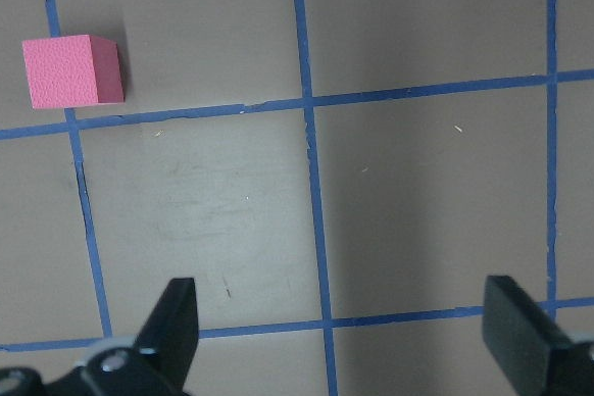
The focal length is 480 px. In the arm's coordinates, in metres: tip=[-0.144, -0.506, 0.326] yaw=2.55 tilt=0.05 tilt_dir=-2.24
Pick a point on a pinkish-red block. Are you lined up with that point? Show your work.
Pinkish-red block: pixel (71, 70)
Going straight down, the gripper lands at: (323, 157)
Error right in the picture: about -0.218 m
Error up in the picture: about 0.087 m
Picture right, in the arm's axes = (cos(yaw), sin(yaw)) = (cos(2.55), sin(2.55)) = (-0.830, 0.558)
Picture up, in the arm's axes = (-sin(yaw), cos(yaw)) = (-0.558, -0.830)
Move = error right * picture right + error up * picture up = -0.218 * (-0.830, 0.558) + 0.087 * (-0.558, -0.830) = (0.132, -0.194) m
Goal = tip + move = (-0.144, -0.506) + (0.132, -0.194) = (-0.012, -0.700) m
Distance to move = sqrt(0.132^2 + (-0.194)^2) = 0.235 m
Lined up (within 0.02 m)? 0.235 >= 0.02, so no
